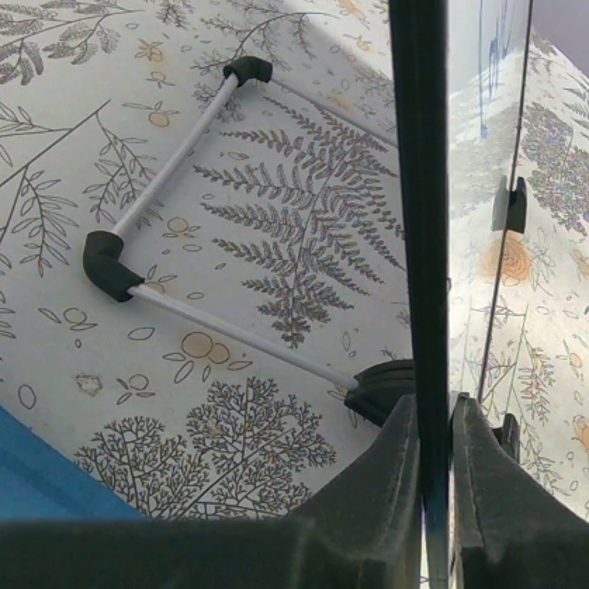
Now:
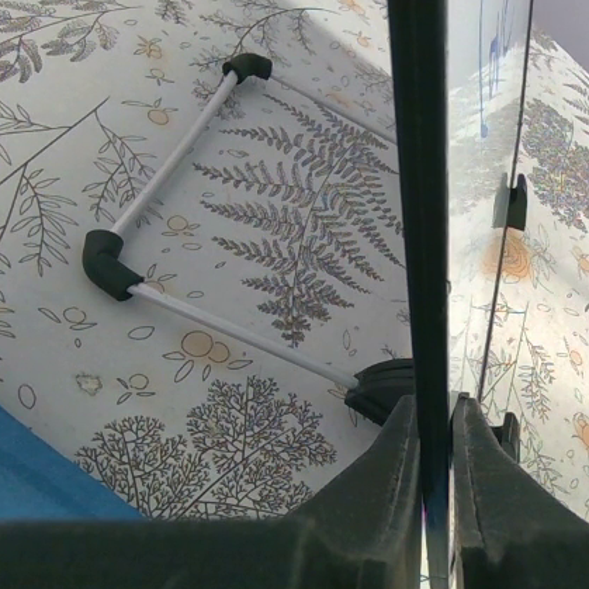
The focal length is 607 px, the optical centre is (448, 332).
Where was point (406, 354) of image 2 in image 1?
[406, 356]
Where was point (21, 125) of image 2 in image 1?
[23, 127]
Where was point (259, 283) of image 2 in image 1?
[259, 284]
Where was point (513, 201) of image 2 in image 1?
[513, 204]
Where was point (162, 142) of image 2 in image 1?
[163, 144]
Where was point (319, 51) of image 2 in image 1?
[320, 55]
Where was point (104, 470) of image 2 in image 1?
[104, 470]
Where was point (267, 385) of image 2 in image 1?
[267, 386]
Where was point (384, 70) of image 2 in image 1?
[384, 74]
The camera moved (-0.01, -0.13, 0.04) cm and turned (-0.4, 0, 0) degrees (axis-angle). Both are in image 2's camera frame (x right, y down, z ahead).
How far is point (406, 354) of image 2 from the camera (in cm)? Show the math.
In image 1: (406, 356)
Lens distortion: small
Corrected for the turn = (406, 356) rotated by (0.4, 0, 0) degrees = (406, 352)
Parallax in y = 352 − 354 = -2 px, too small to triangulate
Depth ≈ 26.2 cm
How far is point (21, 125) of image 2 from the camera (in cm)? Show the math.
In image 1: (23, 127)
Lens distortion: too large to triangulate
Depth ≈ 21.1 cm
